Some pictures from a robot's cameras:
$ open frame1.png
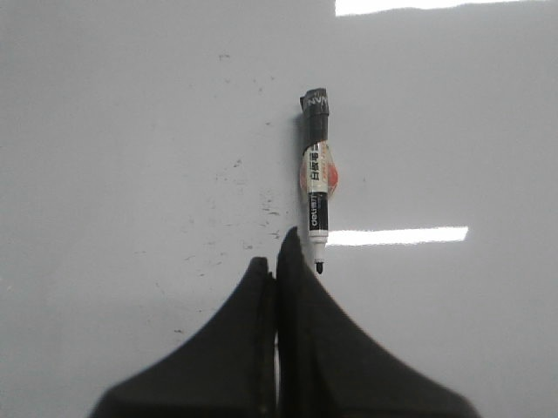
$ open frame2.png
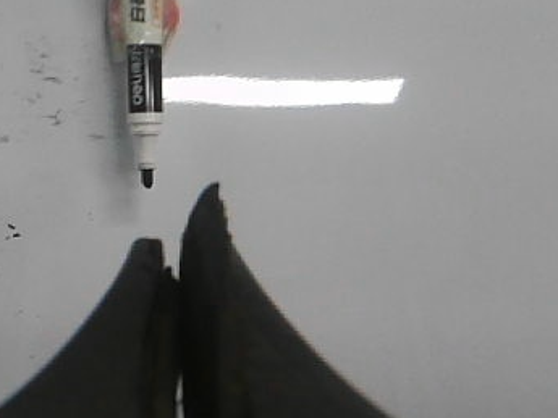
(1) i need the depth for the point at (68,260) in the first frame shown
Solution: Roughly 335 millimeters.
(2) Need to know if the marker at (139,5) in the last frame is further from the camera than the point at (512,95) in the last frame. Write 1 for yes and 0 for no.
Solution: 0
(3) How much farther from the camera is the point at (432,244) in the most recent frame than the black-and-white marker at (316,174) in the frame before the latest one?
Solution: 48 millimeters.
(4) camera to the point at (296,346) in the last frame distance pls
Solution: Roughly 92 millimeters.
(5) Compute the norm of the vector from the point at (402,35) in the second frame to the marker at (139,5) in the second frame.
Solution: Roughly 120 millimeters.
